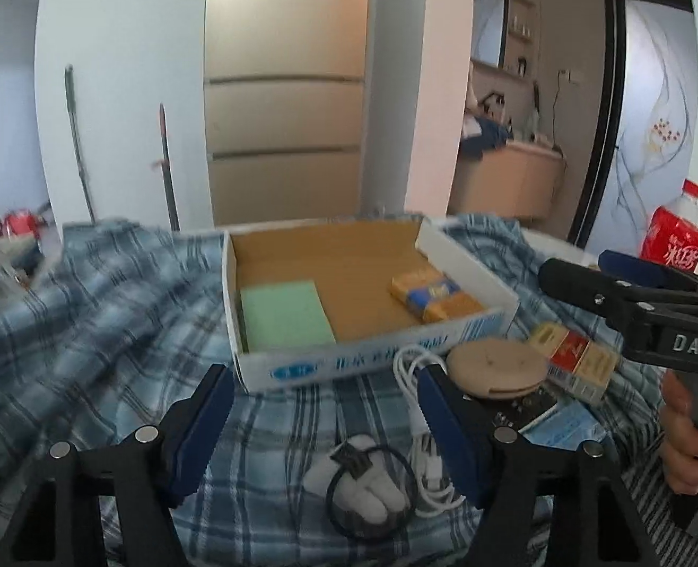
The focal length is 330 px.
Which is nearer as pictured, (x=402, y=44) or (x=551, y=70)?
(x=402, y=44)

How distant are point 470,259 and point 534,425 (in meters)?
0.19

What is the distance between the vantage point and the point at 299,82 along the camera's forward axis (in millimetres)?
883

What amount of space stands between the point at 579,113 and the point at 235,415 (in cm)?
223.7

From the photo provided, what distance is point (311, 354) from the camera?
8.11 inches

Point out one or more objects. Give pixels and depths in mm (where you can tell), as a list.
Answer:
- cardboard box (369, 358): 228 mm
- black hair tie (369, 493)

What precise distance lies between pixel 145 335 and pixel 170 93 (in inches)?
55.44

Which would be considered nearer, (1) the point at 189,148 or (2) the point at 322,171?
(2) the point at 322,171

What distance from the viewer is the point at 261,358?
7.72 inches

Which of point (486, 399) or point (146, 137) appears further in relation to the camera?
point (146, 137)

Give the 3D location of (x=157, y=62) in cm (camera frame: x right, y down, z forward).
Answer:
(-82.5, -98.6, 101.1)

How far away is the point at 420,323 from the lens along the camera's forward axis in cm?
29.7

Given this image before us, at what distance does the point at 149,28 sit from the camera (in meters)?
0.90

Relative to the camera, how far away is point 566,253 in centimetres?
49.7

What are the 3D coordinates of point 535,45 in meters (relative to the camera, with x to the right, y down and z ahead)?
(1.276, -1.560, 1.462)

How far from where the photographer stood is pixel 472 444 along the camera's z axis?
7.1cm

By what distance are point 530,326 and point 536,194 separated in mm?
1636

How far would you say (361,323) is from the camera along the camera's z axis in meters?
0.29
